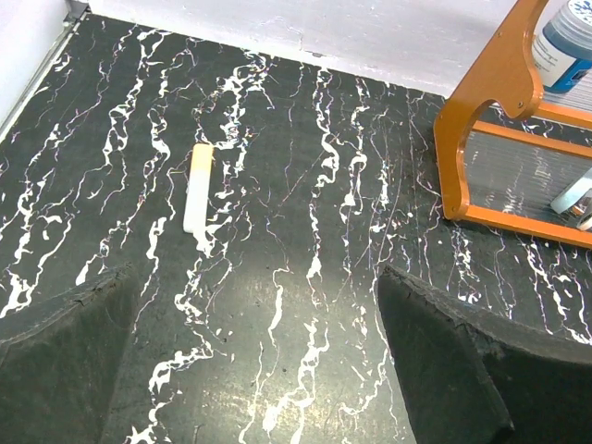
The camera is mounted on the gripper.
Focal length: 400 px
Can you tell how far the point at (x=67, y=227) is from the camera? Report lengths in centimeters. 40.2 cm
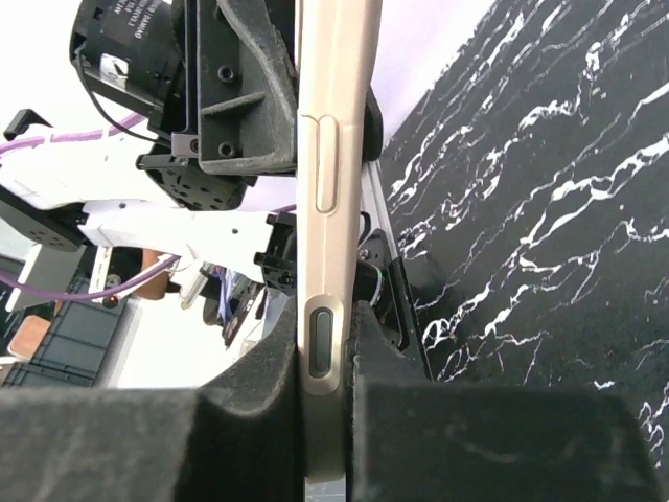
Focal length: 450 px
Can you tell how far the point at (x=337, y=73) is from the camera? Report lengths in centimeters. 7.9 cm
